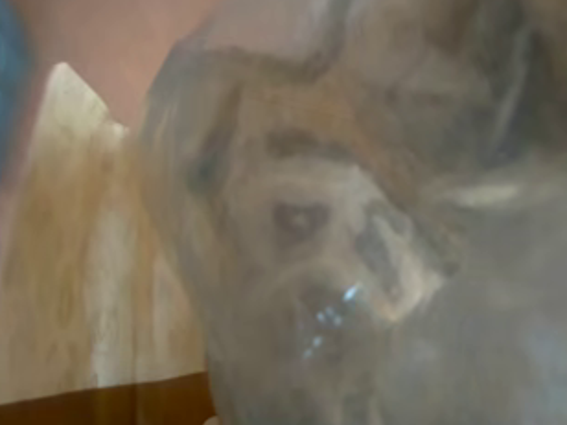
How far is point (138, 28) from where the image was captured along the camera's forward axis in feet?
1.62

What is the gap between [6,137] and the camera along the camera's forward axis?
468 millimetres

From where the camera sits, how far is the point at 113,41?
1.614ft

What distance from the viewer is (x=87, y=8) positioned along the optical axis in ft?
1.63

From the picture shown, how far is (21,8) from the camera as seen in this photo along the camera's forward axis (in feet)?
1.63

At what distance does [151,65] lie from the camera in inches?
19.25
